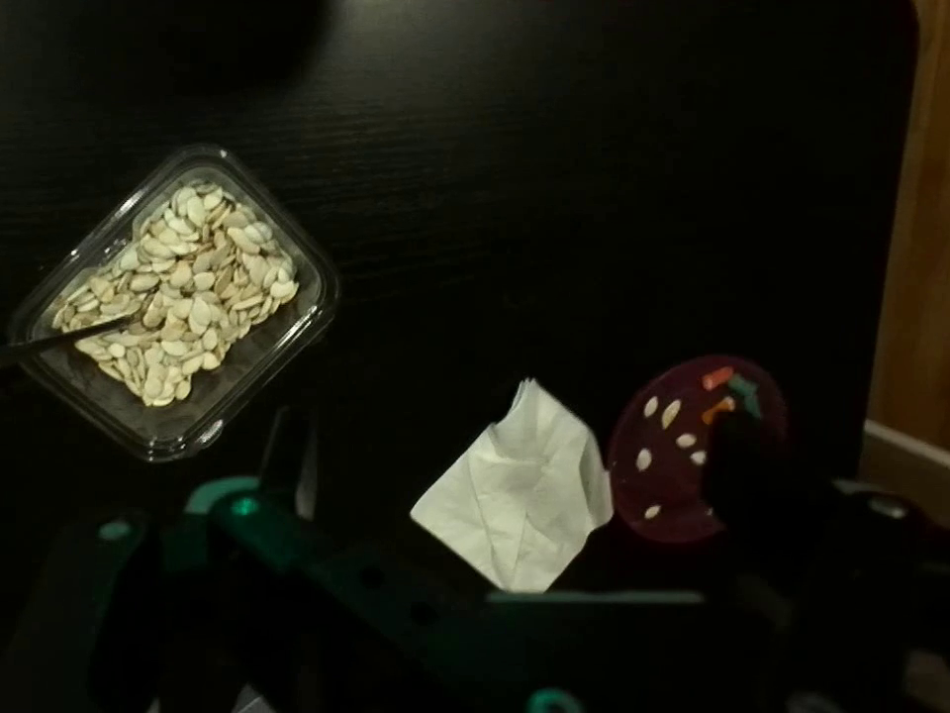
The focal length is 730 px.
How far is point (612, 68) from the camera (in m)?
0.558
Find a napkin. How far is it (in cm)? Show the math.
Location: (516, 506)
Opposite edges: (468, 561), (586, 427)
Span in the image = sqrt((586 - 468)**2 + (561 - 427)**2) = 179 px
Actual span ~ 15.0 cm
Distance = focal length * actual span / span in the image = 730 * 15.0 / 179 = 61.2 cm
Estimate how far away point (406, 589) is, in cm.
8.9
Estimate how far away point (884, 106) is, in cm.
62.7
